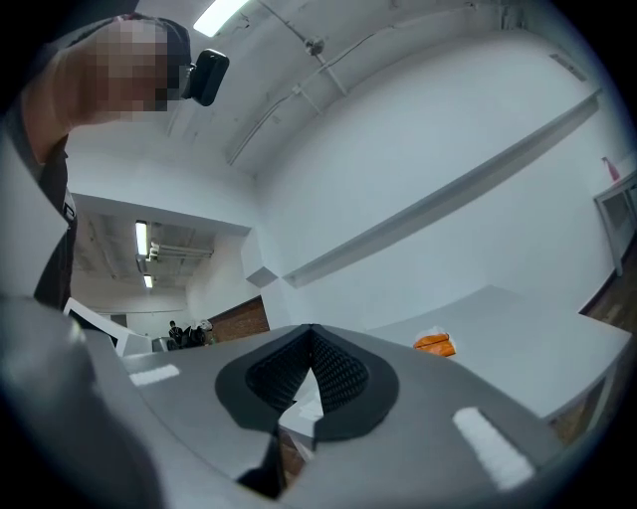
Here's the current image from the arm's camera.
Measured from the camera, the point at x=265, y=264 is 147.2 centimetres away.
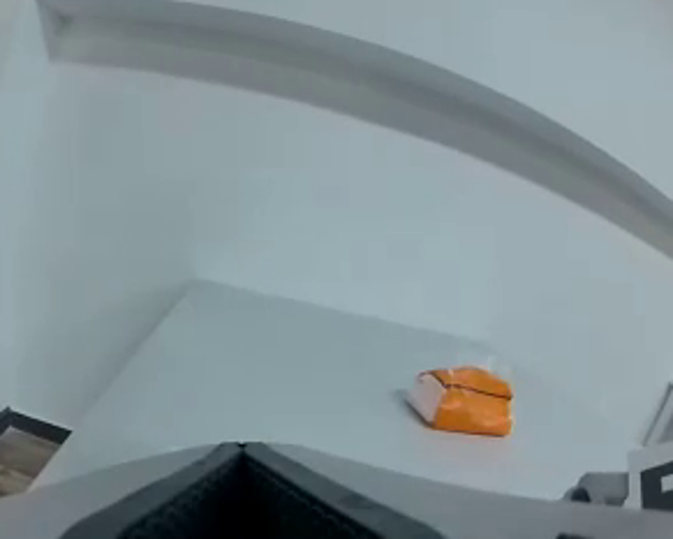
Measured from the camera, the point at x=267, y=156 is 96.1 centimetres away.
